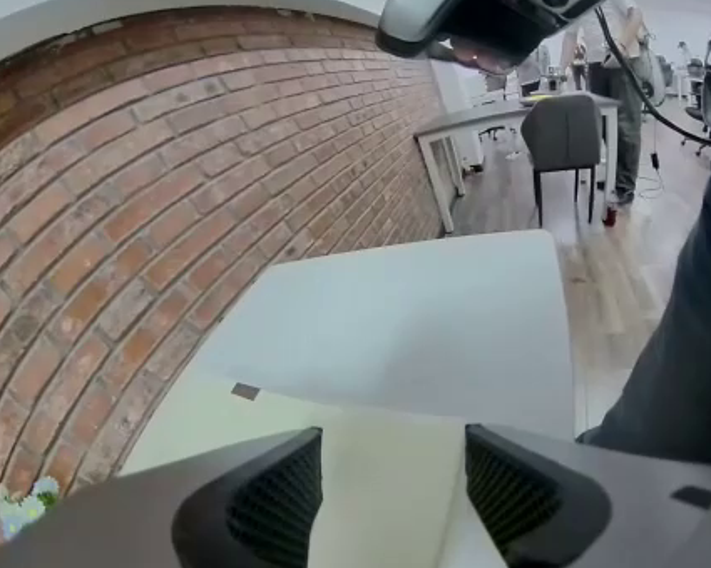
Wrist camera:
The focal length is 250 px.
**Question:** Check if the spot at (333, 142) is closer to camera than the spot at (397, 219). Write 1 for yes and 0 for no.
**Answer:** 1

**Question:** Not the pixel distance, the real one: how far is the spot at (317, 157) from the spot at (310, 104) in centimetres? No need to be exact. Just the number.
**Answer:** 20

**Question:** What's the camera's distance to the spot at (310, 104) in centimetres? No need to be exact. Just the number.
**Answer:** 78

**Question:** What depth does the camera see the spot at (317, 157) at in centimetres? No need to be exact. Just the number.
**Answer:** 81

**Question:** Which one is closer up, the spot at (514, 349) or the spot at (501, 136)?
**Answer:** spot at (514, 349)

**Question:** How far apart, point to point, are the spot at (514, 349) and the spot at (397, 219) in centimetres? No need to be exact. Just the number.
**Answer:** 112

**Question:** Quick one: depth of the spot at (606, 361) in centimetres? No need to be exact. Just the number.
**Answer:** 63

